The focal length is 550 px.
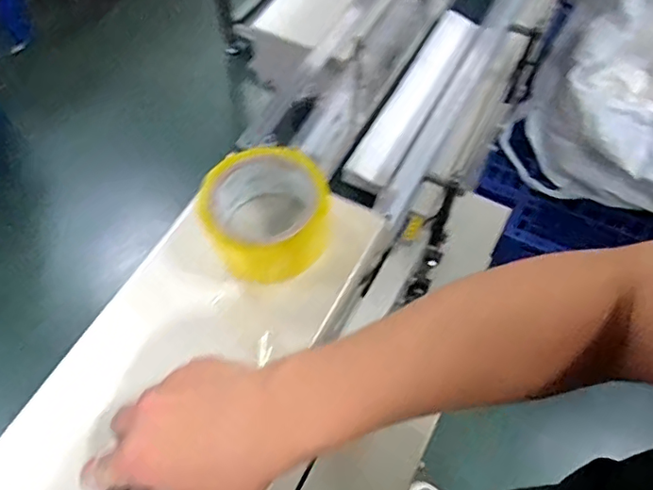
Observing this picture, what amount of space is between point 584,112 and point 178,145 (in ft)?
4.80

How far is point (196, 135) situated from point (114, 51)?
0.47m

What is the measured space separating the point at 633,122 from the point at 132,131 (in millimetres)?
1744

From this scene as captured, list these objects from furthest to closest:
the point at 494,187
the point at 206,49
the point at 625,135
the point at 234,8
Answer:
1. the point at 206,49
2. the point at 234,8
3. the point at 494,187
4. the point at 625,135

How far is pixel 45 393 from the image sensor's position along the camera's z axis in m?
0.43

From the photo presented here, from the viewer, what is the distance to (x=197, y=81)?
201.8 cm

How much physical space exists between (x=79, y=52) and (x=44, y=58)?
0.14 meters

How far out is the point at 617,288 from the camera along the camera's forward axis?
0.31 meters

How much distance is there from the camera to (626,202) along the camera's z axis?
4.381 ft

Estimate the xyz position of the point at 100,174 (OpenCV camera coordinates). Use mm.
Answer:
(-909, -283, 2227)

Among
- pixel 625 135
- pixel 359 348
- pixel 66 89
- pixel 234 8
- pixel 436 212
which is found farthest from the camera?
pixel 66 89

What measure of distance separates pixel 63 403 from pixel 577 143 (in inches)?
46.69

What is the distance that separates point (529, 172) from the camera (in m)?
1.47

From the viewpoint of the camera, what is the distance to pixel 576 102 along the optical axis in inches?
46.63

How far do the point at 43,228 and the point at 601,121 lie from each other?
1.96 metres

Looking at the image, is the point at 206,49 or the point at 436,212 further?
the point at 206,49

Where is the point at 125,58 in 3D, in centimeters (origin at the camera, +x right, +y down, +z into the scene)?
(-77.4, -71.6, 212.6)

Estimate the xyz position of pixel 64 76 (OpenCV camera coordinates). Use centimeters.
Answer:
(-100.6, -64.7, 212.7)

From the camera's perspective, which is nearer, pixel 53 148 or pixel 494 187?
pixel 494 187

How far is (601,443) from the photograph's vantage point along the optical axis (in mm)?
1080

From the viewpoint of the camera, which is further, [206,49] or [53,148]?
[53,148]

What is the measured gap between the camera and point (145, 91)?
7.066 ft

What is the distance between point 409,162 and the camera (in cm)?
70.8
